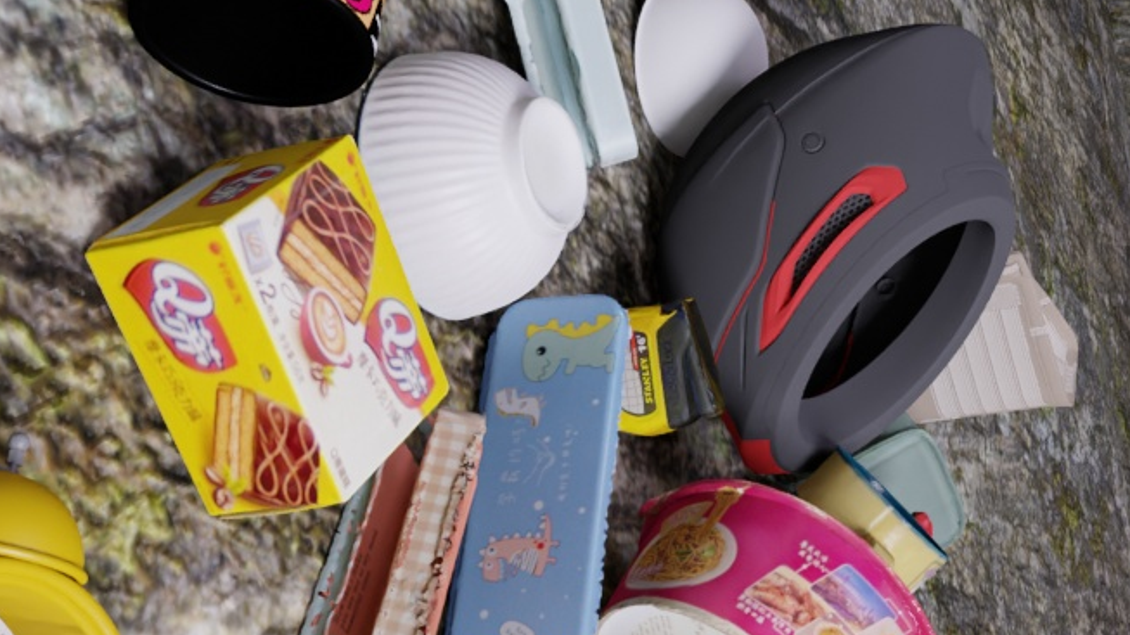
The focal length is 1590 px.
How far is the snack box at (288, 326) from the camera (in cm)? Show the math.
Endpoints: (203, 171), (356, 491)
Real span ≈ 12.2 cm
Span in pixels = √((356 - 203)² + (491 - 171)²) = 355 px
Distance from the camera = focal length × real span / span in pixels = 1590 × 12.2 / 355 = 54.6 cm
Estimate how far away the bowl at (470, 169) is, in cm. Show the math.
Endpoints: (457, 51), (457, 321)
Real span ≈ 11.7 cm
Span in pixels = 321 - 51 = 270 px
Distance from the camera = focal length × real span / span in pixels = 1590 × 11.7 / 270 = 68.9 cm
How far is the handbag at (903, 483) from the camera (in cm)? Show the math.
Endpoints: (872, 440), (964, 529)
Real span ≈ 8.2 cm
Span in pixels = √((964 - 872)² + (529 - 440)²) = 128 px
Distance from the camera = focal length × real span / span in pixels = 1590 × 8.2 / 128 = 101.9 cm
